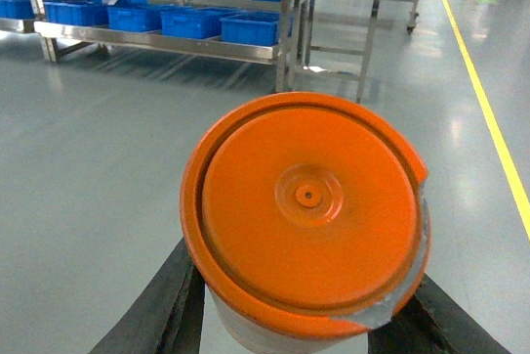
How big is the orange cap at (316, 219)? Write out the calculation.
Real span ~ 4.1 cm
Edges: (200, 142), (404, 278)
Apparent span = sqrt((404 - 200)**2 + (278 - 142)**2) = 245 px
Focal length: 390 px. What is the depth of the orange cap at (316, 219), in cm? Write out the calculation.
Depth = focal length * real span / apparent span = 390 * 4.1 / 245 = 6.5 cm
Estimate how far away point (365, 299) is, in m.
0.062
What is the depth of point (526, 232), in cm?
148.6
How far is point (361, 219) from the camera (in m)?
0.066
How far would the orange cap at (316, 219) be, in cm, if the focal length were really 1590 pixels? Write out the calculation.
Depth = focal length * real span / apparent span = 1590 * 4.1 / 245 = 26.6 cm
